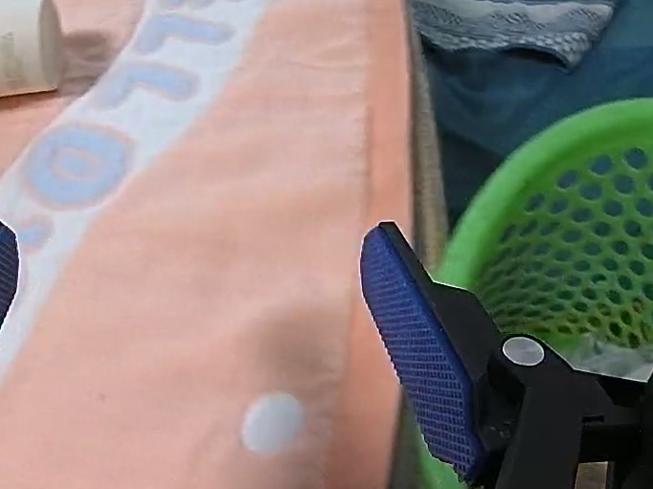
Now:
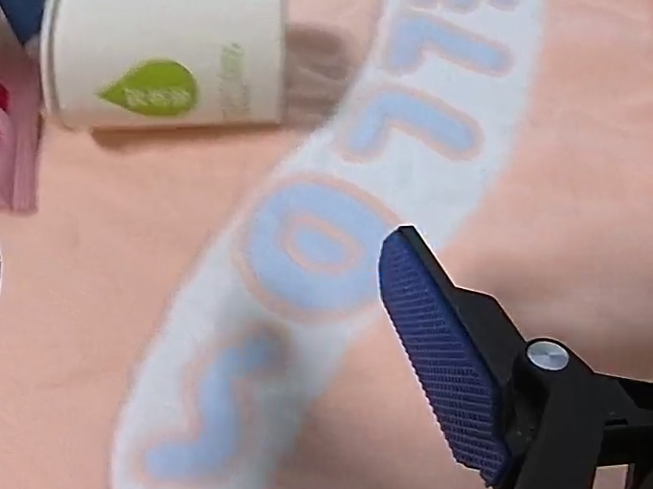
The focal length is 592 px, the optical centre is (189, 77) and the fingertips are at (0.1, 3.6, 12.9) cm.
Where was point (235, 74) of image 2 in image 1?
[10, 52]
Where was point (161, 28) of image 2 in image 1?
out of view
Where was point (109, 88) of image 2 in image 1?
out of view
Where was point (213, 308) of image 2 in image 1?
[3, 211]
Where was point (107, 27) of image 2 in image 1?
out of view
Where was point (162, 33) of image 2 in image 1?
out of view
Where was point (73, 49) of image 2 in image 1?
out of view
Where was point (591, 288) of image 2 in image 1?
[271, 168]
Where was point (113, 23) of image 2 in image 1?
out of view
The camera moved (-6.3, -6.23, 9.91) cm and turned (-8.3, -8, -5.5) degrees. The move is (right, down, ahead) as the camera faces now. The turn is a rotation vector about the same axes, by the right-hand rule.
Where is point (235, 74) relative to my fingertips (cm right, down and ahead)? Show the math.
Same point in image 1: (10, 52)
Lens distortion: small
Without the rotation = (10, 52) rotated by (8.3, 8, 5.5) degrees = (102, -46)
Parallax in x = 102 − 235 = -133 px
Pixels from centre = 102 − 189 = -87 px
Depth = (focal length × move right − pixels from centre × move ahead) / parallax = (592 × (-6.3) − (-87) × 9.91) / (-133) = (-3729.6 − (-862.17)) / (-133) = -2867.43 / (-133) = 21.6 cm
Right of the camera = (x − centre x) × depth / focal length = (235 − 189) × 21.6 / 592 = 1.7 cm
Down from the camera = (y − centre y) × depth / focal length = (74 − 77) × 21.6 / 592 = -0.1 cm
Offset = (right, down, depth) − fingertips = (1.7, -0.1, 21.6) − (0.1, 3.6, 12.9) = (1.6, -3.7, 8.7) cm
Would closing now pinch that exact spot? no
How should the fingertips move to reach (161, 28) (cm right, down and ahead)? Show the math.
Same point in image 1: out of view, so can't triangulate
Depth ≈ 20.5 cm
Right of the camera = (x − centre x) × depth / focal length = (161 − 189) × 20.5 / 592 = -1.0 cm
Down from the camera = (y − centre y) × depth / focal length = (28 − 77) × 20.5 / 592 = -1.7 cm
Offset = (right, down, depth) − fingertips = (-1.0, -1.7, 20.5) − (0.1, 3.6, 12.9) = (-1.1, -5.3, 7.6) cm
Would closing now pinch that exact spot? no
